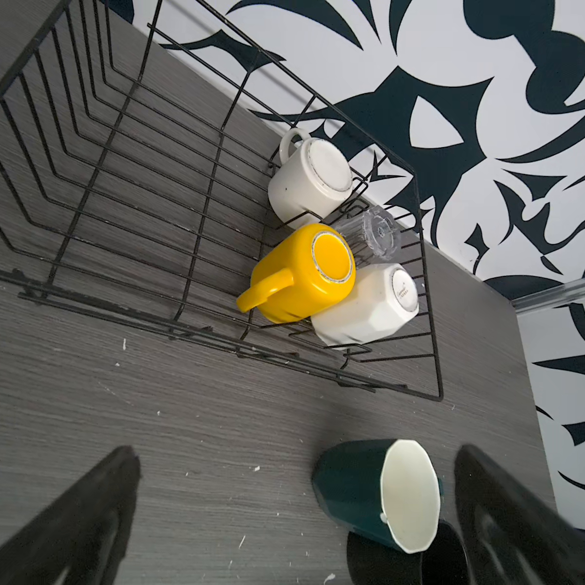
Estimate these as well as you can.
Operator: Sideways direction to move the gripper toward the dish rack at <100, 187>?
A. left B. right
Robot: A
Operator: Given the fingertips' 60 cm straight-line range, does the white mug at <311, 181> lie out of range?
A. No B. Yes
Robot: A
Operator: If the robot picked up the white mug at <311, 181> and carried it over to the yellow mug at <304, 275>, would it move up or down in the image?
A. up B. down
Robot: B
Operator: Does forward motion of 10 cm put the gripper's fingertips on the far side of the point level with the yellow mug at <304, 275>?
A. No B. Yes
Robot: A
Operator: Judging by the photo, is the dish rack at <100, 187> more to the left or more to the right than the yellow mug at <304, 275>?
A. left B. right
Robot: A
